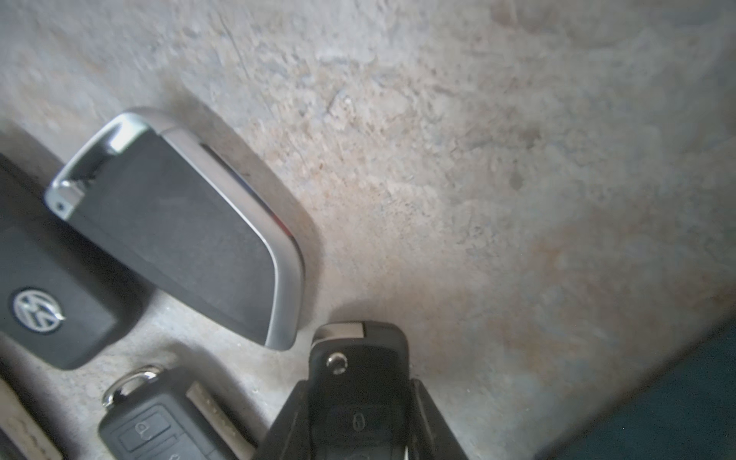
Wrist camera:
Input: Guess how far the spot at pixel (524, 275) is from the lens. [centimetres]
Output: Somewhere near 9.9 cm.
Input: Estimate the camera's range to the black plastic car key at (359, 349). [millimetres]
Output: Maybe 84 mm.
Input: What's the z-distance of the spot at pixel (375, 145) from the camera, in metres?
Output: I'd say 0.087 m.
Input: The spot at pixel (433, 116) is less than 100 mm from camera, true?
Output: yes
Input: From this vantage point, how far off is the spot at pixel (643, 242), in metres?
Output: About 0.098 m from the camera.
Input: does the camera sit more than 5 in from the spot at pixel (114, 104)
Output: no
